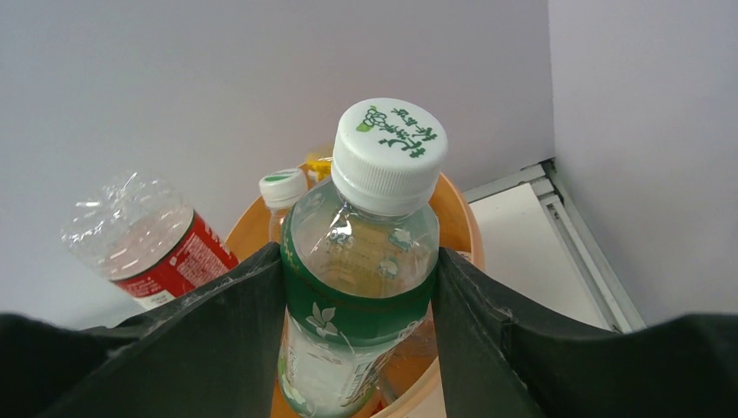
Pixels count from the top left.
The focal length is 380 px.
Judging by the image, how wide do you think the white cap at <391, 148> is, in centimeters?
2.8 centimeters

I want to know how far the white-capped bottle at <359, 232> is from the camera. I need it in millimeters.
108 millimeters

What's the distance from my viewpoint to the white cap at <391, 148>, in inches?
3.8 inches

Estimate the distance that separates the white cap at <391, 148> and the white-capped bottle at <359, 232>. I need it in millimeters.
27 millimeters

